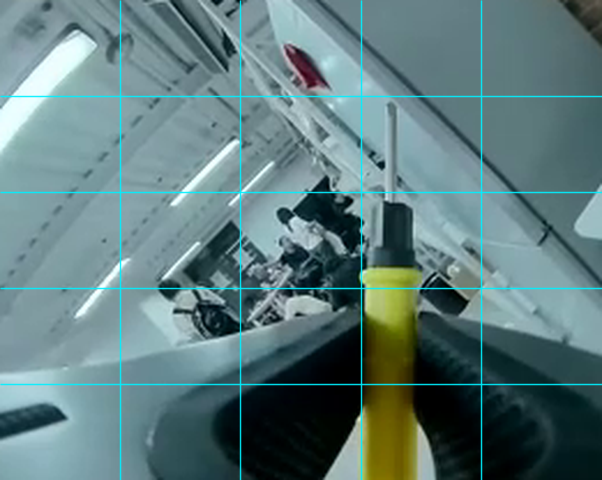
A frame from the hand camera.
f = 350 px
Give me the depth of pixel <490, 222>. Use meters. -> About 0.74 m.
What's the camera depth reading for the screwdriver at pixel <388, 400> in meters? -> About 0.11 m.
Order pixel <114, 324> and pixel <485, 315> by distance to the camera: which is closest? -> Pixel <485, 315>.
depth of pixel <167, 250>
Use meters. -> About 4.80 m.
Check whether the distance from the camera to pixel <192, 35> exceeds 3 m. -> No.
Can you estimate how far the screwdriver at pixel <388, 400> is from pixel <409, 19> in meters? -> About 0.74 m.
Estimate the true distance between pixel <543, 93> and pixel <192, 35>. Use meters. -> About 2.32 m.
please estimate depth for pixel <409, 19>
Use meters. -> About 0.61 m.
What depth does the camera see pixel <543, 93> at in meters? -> About 0.60 m.
